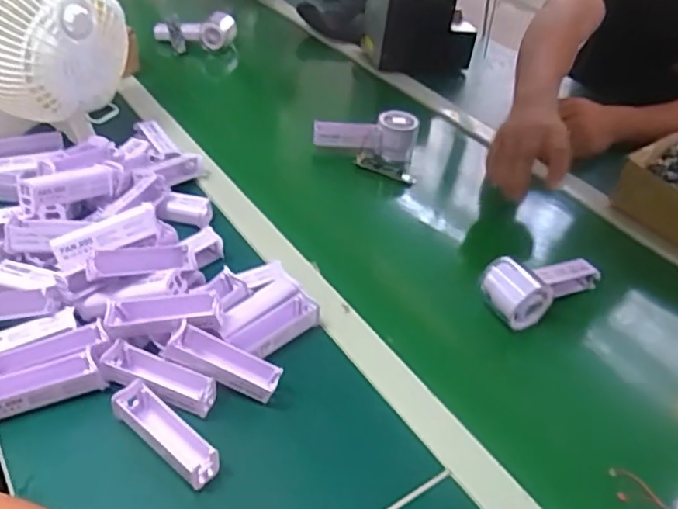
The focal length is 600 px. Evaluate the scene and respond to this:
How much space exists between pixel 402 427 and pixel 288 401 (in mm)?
103

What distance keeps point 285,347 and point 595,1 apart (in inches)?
29.73

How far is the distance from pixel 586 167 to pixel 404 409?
0.535 metres

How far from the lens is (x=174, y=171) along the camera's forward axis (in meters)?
0.776

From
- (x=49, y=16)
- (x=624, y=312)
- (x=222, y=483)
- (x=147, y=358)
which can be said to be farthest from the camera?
(x=624, y=312)

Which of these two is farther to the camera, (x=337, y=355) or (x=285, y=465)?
(x=337, y=355)

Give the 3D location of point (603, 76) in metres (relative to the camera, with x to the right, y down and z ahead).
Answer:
(0.508, -0.342, 1.163)

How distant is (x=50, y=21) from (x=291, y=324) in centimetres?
46.0

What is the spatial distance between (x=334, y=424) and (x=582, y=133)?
0.611 metres

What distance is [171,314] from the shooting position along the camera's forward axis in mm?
533

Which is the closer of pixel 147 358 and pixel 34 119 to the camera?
pixel 147 358

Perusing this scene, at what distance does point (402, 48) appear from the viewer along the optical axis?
1135mm

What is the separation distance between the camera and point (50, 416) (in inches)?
20.08

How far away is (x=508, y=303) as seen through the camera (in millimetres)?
614

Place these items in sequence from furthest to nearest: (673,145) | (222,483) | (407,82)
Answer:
(407,82), (673,145), (222,483)

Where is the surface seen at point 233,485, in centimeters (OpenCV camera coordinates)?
(-8.4, 18.3, 47.7)

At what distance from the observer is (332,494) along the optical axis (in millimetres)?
475

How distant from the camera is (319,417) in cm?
53.0

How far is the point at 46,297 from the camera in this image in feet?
1.858

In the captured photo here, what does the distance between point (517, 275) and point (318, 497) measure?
307 mm

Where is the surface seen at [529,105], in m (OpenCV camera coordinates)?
(0.257, -0.200, 0.814)

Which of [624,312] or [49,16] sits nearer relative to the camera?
[49,16]

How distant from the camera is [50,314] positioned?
563 mm
